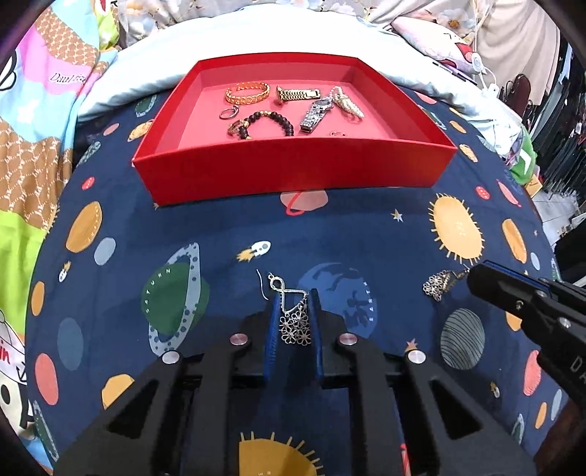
Which is closer: the spot at x=202, y=92, the silver floral earring @ x=293, y=319?
(A) the silver floral earring @ x=293, y=319
(B) the spot at x=202, y=92
A
In this picture, how far from the camera is the matching earring @ x=438, y=284?
(A) 14 cm
(B) 2 cm
(C) 7 cm
(D) 4 cm
A
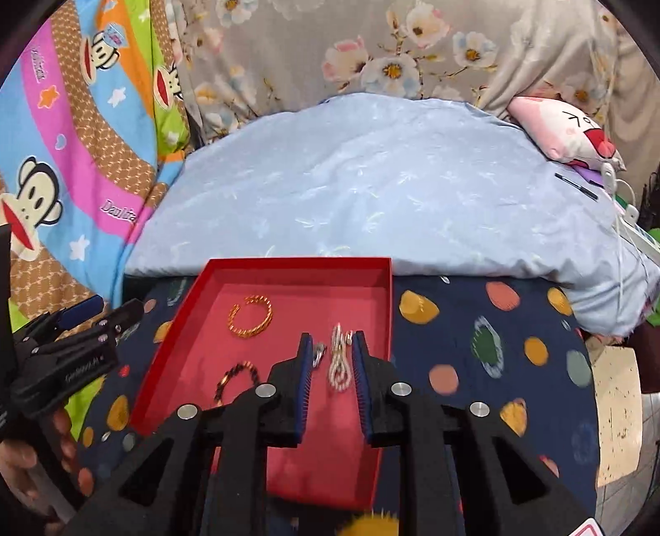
Which is closer: the pale blue quilt @ x=372, y=177, the spot at x=378, y=313?
(A) the spot at x=378, y=313
(B) the pale blue quilt @ x=372, y=177
A
In this picture, how far from the camera is the silver watch @ x=319, y=355?
(A) 37 cm
(B) 25 cm
B
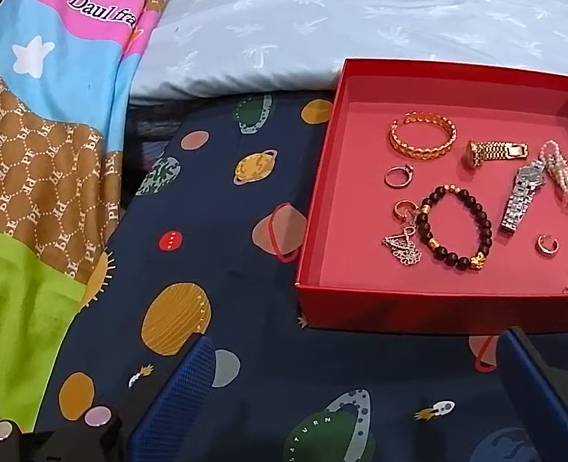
Which is closer: the spot at x=120, y=250, the spot at x=210, y=327?
(A) the spot at x=120, y=250
(B) the spot at x=210, y=327
B
In this picture, how far from the camera is the spot at x=513, y=14?
(A) 40 cm
(B) 81 cm
A
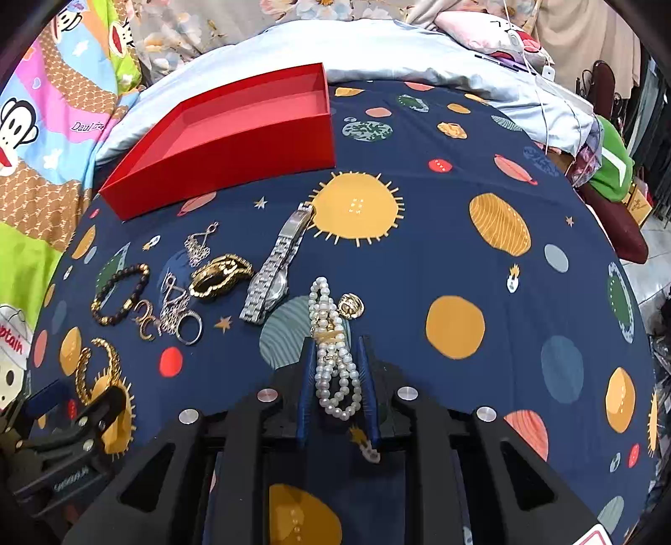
Which is closer: the empty red box @ x=235, y=125, the small gold pendant @ x=351, y=304?
(A) the empty red box
(B) the small gold pendant
B
In this picture, how far from the camera is the silver watch @ x=272, y=272?
(A) 8 cm
(B) 15 cm
(C) 4 cm
(D) 29 cm
B
